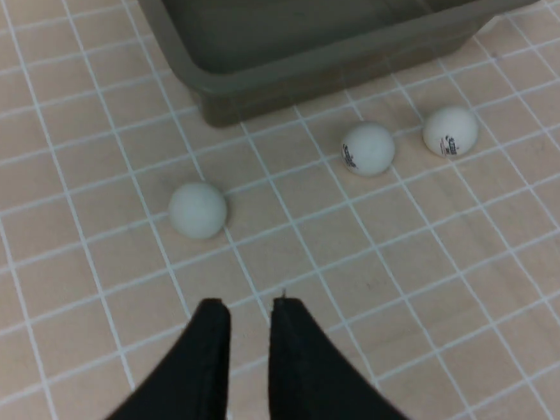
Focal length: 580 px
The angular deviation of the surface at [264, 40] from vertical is 90°.
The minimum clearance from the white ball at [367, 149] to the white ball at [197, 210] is 4 inches.
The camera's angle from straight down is 28°.
